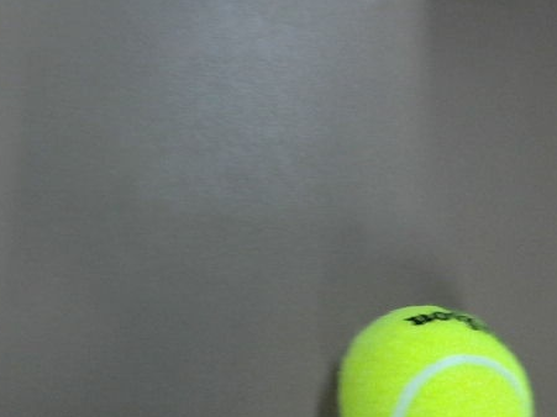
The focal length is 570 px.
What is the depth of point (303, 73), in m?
0.292
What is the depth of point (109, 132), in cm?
27.6
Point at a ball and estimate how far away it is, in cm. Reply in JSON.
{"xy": [434, 390], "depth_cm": 19.3}
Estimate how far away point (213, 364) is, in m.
0.250
